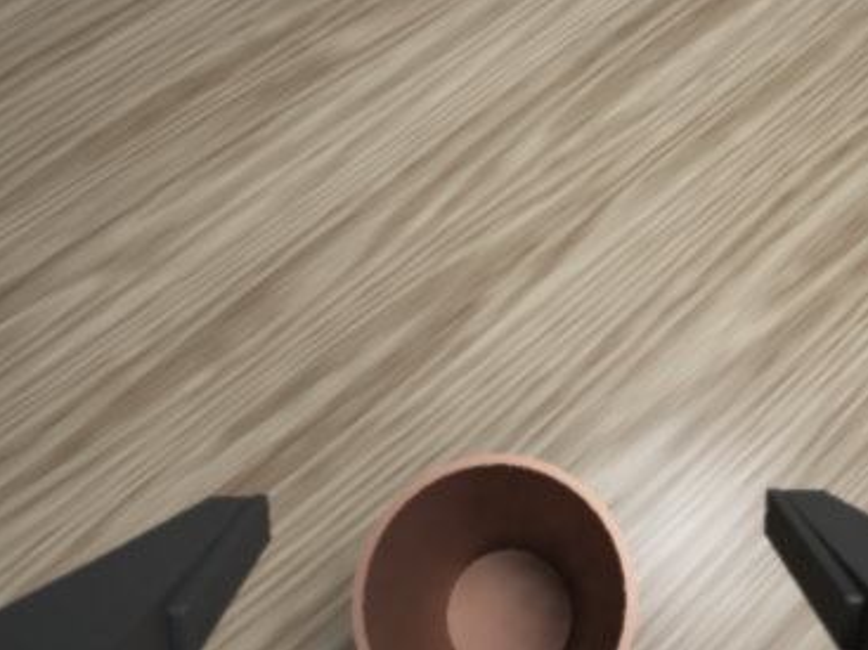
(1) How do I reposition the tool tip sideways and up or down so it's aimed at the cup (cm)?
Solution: 1.0 centimetres to the left and 12.4 centimetres down
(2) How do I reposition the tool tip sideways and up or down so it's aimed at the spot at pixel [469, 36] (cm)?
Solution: 2.6 centimetres to the left and 11.8 centimetres up
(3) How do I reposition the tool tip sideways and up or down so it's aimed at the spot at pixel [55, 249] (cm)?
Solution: 22.8 centimetres to the left and 0.9 centimetres up
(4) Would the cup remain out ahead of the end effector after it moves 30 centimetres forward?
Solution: No
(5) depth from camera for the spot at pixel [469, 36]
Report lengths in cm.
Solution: 44.7 centimetres
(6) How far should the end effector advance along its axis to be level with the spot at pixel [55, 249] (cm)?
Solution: 28.1 centimetres
